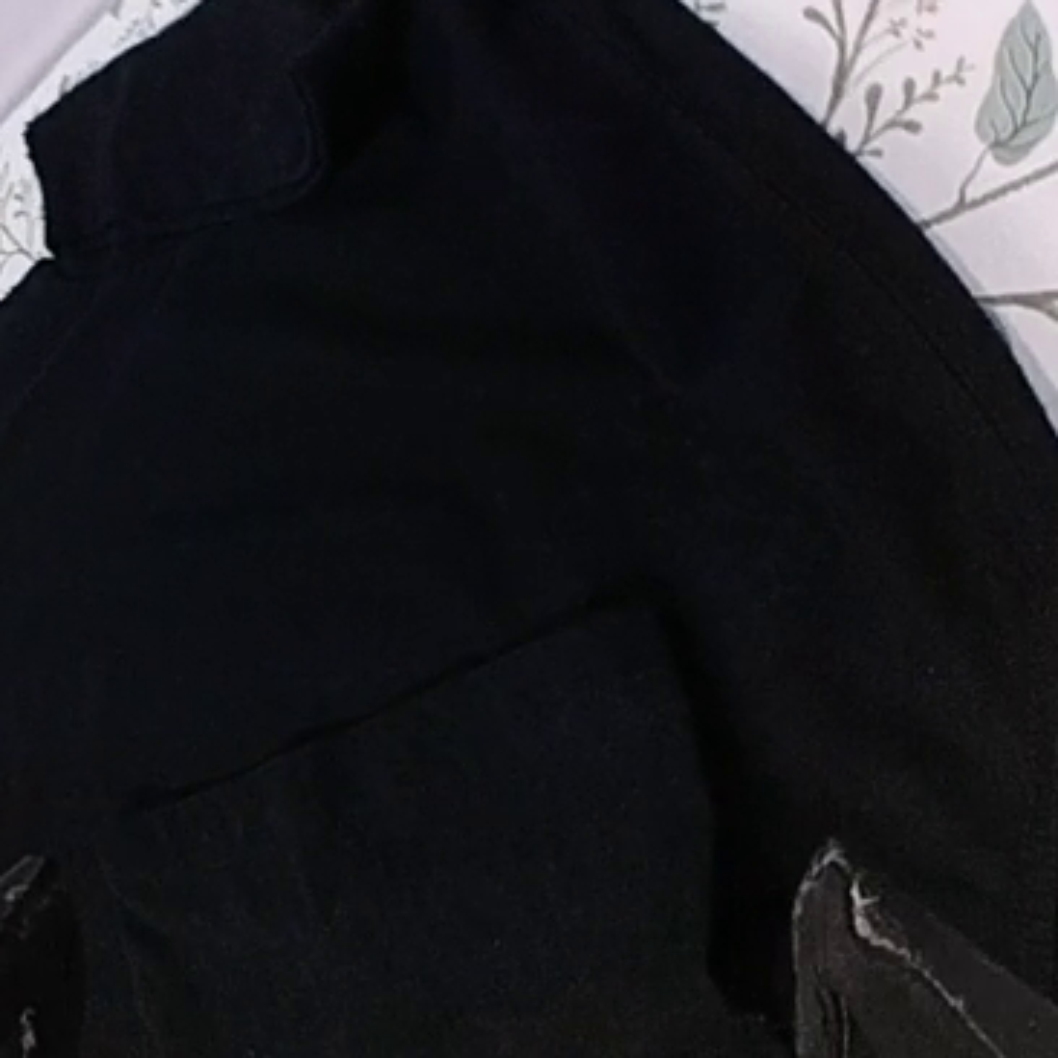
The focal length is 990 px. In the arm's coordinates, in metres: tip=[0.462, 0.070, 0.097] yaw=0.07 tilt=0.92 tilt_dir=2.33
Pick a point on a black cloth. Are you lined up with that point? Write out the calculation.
Black cloth: at (489, 513)
Going straight down, the gripper lands at: (740, 785)
Error right in the image ≈ -0.051 m
Error up in the image ≈ 0.053 m
Image right, in the arm's axes = (cos(yaw), sin(yaw)) = (cos(0.07), sin(0.07)) = (0.998, 0.070)
Image up, in the arm's axes = (-sin(yaw), cos(yaw)) = (-0.070, 0.998)
Move = error right × image right + error up × image up = -0.051 × (0.998, 0.070) + 0.053 × (-0.070, 0.998) = (-0.055, 0.049) m
Target = tip + move = (0.462, 0.070) + (-0.055, 0.049) = (0.407, 0.119) m
Distance to move = √((-0.055)² + 0.049²) = 0.074 m
Lined up (within 0.02 m)? 0.074 ≥ 0.02, so no
